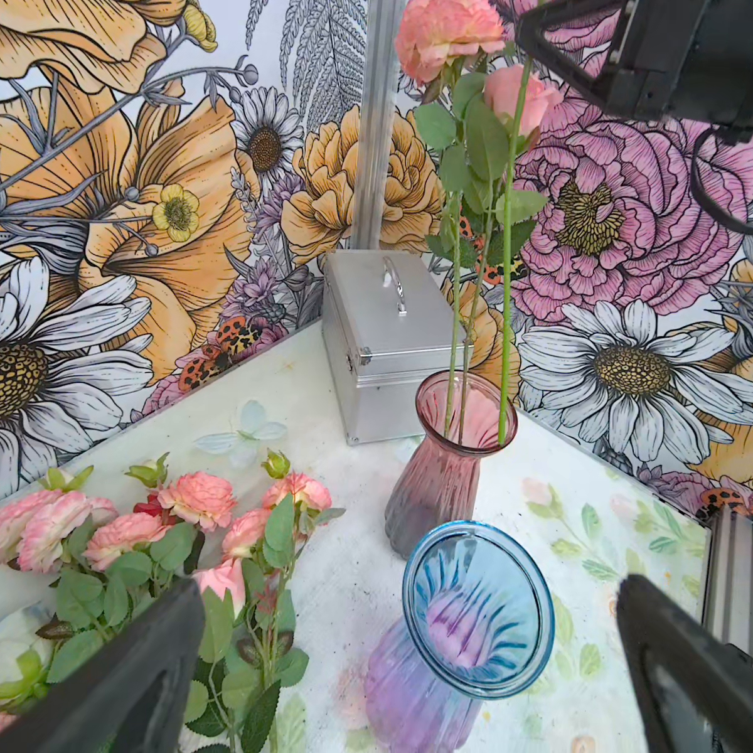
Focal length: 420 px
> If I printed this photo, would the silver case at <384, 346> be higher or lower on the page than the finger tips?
In the photo, the silver case at <384, 346> appears higher than the finger tips.
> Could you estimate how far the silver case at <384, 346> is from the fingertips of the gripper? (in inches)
17.3 in from the fingertips.
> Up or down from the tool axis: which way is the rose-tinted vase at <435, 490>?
Shift down.
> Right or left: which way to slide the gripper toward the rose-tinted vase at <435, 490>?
Right for the rose-tinted vase at <435, 490>.
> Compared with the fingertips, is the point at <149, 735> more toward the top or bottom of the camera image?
The point at <149, 735> is closer to the bottom edge than the fingertips.
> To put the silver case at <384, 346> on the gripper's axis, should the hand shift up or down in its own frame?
You'd move down.
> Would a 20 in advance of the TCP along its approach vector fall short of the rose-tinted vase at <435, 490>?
no
